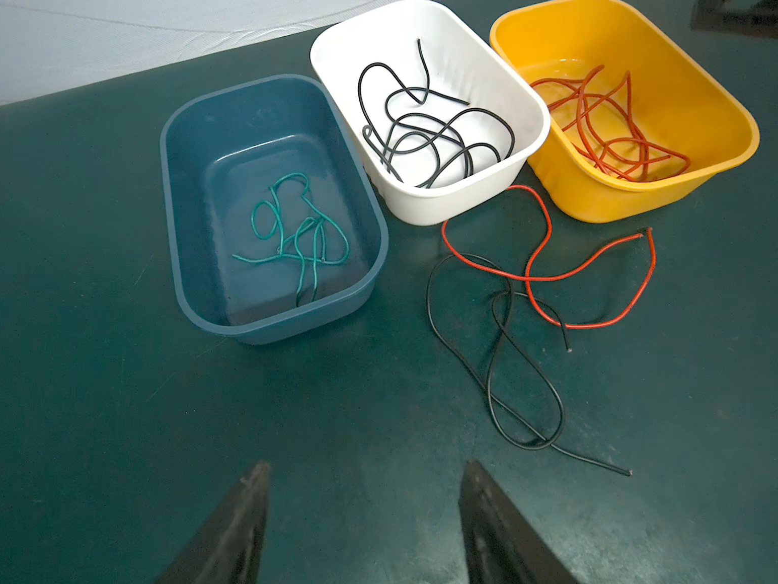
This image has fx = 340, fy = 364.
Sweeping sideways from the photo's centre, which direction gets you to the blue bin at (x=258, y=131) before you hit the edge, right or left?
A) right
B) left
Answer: B
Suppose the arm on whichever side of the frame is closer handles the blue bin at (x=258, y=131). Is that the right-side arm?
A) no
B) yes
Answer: A
